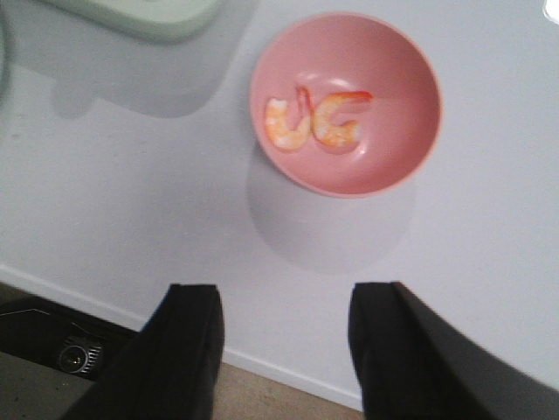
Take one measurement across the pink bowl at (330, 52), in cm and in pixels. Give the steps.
True size ≈ 12.9 cm
Edge pixels: (306, 19), (383, 189)
Apparent size = √((383 - 306)² + (189 - 19)²) = 187 px
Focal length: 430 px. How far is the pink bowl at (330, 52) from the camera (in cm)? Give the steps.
Depth = focal length · true size / apparent size = 430 · 12.9 / 187 = 29.7 cm
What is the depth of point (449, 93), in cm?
37.2
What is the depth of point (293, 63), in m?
0.318
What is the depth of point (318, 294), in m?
0.325
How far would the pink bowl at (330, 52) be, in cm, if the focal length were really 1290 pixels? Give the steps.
Depth = focal length · true size / apparent size = 1290 · 12.9 / 187 = 89.0 cm
